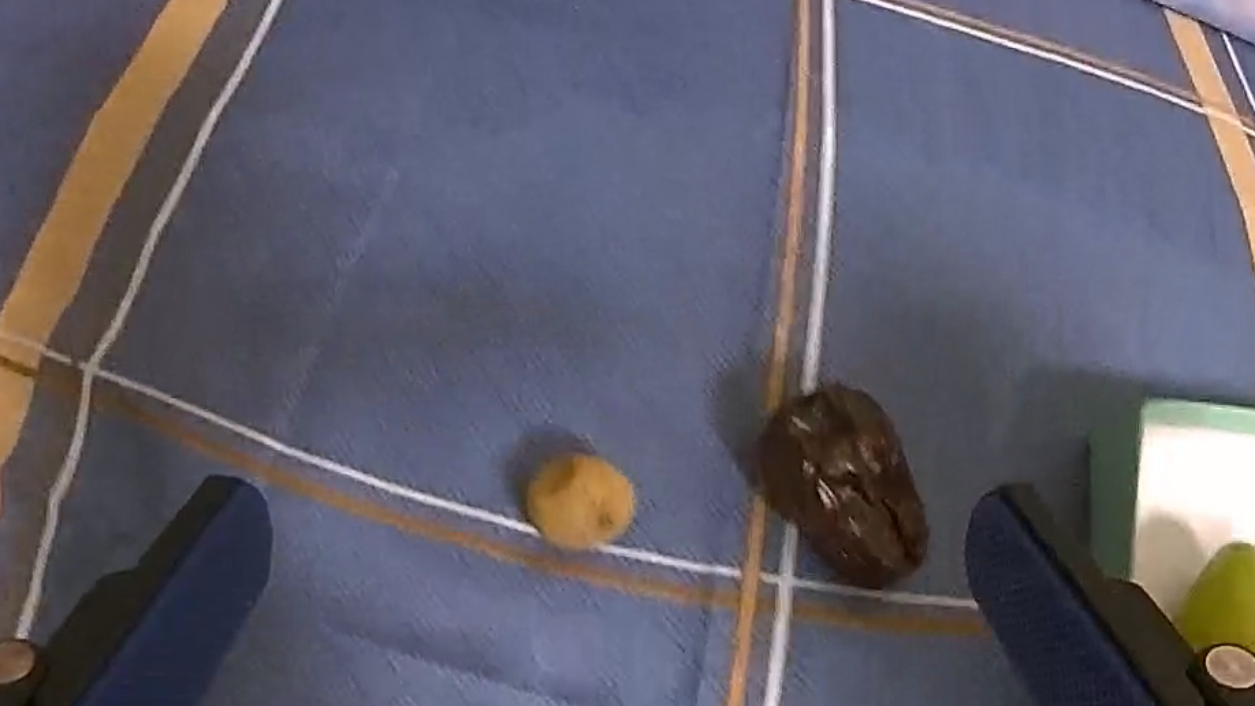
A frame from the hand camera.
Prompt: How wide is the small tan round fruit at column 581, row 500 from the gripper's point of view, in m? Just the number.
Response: 0.028

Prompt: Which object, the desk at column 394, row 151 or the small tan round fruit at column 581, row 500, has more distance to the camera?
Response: desk

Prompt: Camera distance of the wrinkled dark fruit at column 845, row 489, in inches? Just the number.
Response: 7.7

